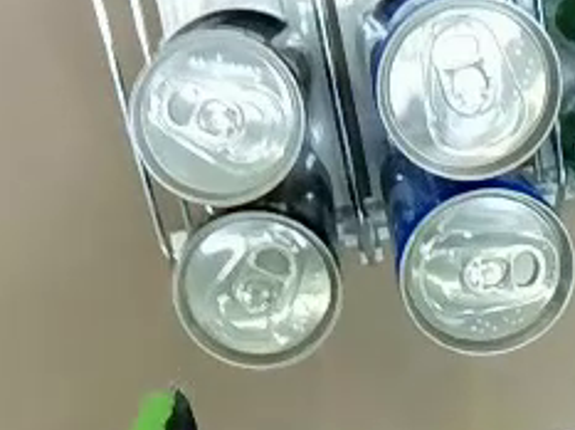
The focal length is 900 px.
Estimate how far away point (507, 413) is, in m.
0.421
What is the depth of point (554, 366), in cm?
41.6
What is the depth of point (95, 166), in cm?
38.6
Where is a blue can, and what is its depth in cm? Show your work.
Position in the image: (487, 265)
Edge pixels: (396, 253), (573, 253)
Span in pixels = 573 - 396 = 177 px
Physical span ~ 5.2 cm
Depth = focal length * physical span / span in pixels = 900 * 5.2 / 177 = 26.4 cm
